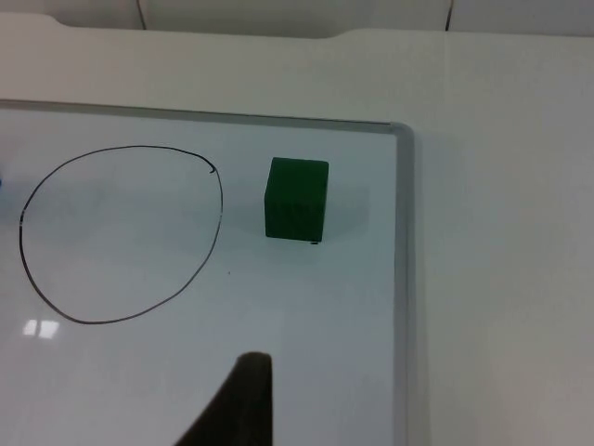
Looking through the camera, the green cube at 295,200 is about 17.7 inches away.
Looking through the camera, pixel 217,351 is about 16.4 inches away.
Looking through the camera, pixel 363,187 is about 20.8 inches away.
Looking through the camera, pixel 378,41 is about 27.5 inches away.
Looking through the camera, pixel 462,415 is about 15.3 inches away.
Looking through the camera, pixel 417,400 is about 15.4 inches away.
